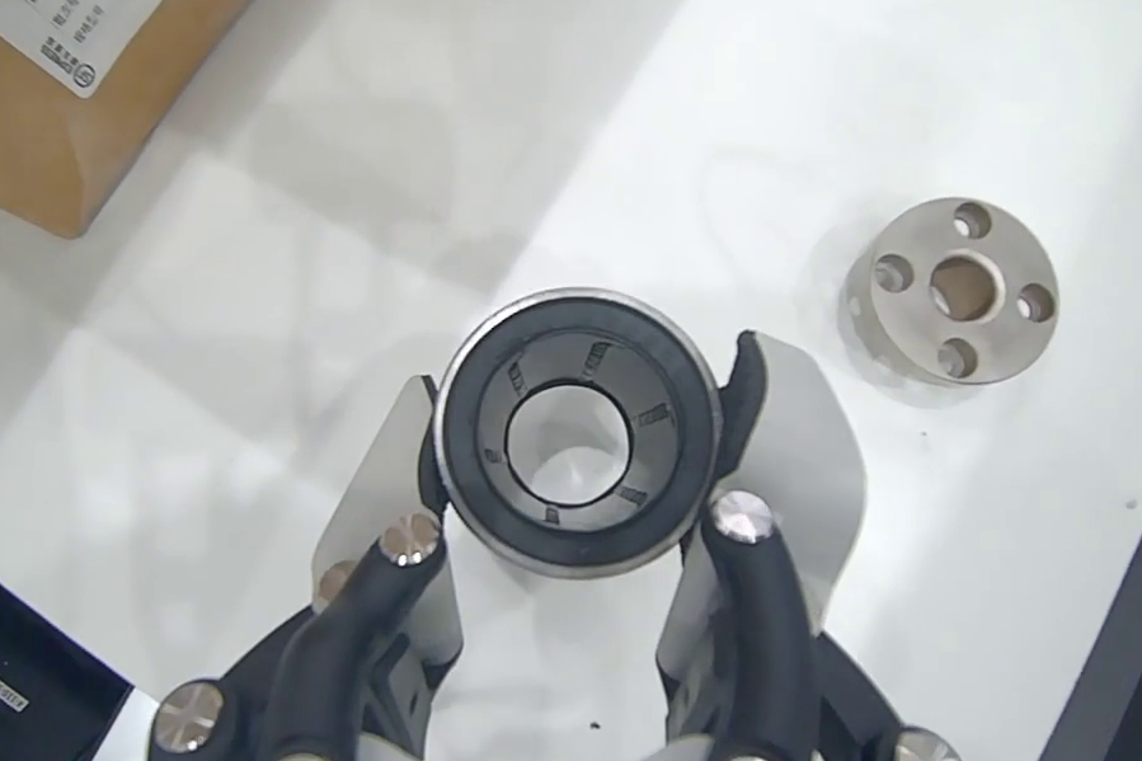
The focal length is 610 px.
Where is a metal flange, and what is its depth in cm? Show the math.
Position in the image: (952, 289)
Opposite edges: (953, 198), (953, 383)
Size in the image = 383 - 198 = 185 px
True size ≈ 5.5 cm
Depth = focal length · true size / size in the image = 610 · 5.5 / 185 = 18.1 cm
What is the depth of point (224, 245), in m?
0.21
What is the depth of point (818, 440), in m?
0.09
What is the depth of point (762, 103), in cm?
20.6
